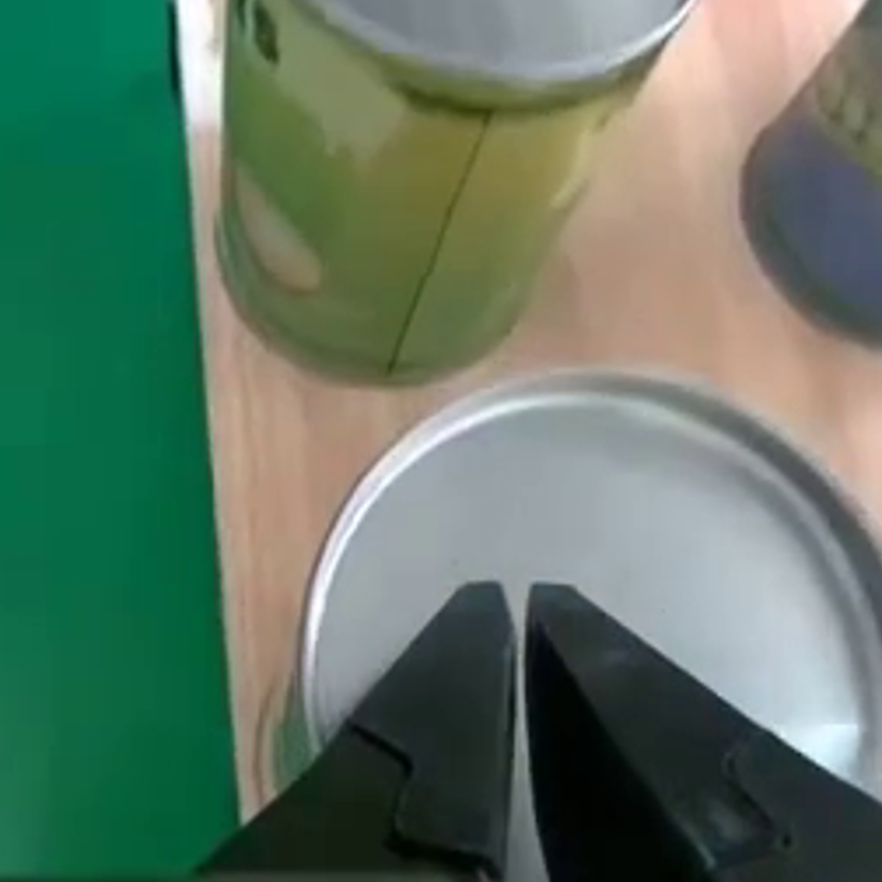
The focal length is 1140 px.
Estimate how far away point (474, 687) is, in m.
0.082
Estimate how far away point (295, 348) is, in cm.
22.1
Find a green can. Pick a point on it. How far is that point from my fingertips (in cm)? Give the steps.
Where the fingertips would meet: at (540, 648), depth ~ 10.9 cm
Green can: at (439, 71), depth ~ 14.2 cm
Forward = object depth - fingertip depth = 14.2 - 10.9 = 3.3 cm
Right of the fingertips ~ -0.9 cm
Down from the fingertips ~ -6.6 cm
Straight-line distance = sqrt(forward**2 + right**2 + down**2) = sqrt(3.3**2 + (-0.9)**2 + (-6.6)**2) = 7.4 cm
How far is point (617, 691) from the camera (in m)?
0.081
